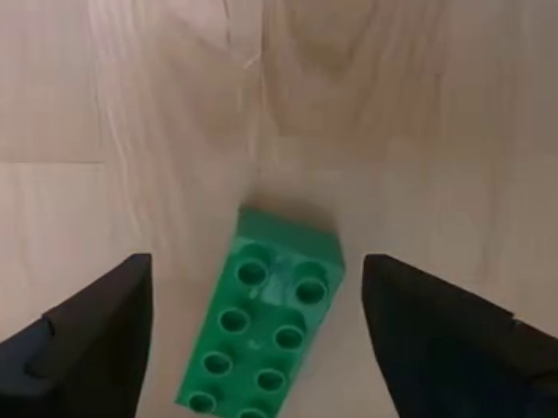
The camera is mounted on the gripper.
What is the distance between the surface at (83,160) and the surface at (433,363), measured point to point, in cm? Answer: 10.8 cm
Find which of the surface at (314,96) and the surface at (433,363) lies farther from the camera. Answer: the surface at (314,96)
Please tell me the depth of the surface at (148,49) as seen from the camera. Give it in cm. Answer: 13.1 cm
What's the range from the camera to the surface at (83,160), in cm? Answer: 14.3 cm
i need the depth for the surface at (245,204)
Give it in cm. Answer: 15.0 cm
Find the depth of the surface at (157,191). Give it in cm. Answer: 14.8 cm
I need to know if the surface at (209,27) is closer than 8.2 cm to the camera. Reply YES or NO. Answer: NO
